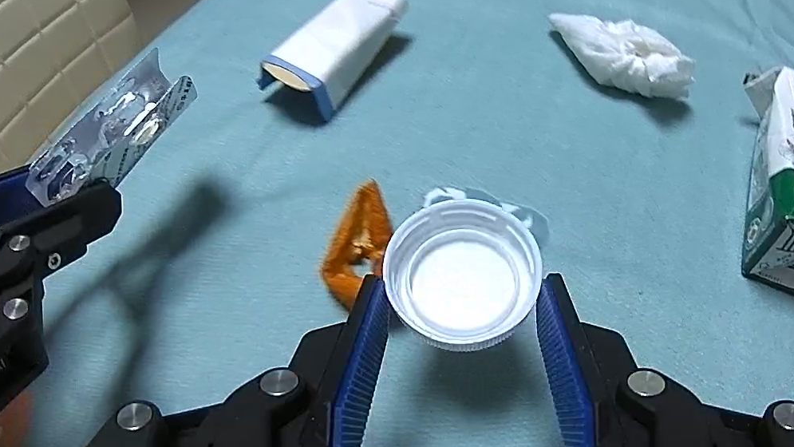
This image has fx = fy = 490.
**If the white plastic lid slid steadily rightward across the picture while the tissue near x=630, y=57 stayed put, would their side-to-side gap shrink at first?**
Yes.

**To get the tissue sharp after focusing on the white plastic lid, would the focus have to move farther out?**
Yes.

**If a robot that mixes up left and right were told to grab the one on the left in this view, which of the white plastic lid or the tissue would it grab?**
The tissue.

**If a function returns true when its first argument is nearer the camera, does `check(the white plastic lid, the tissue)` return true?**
Yes.

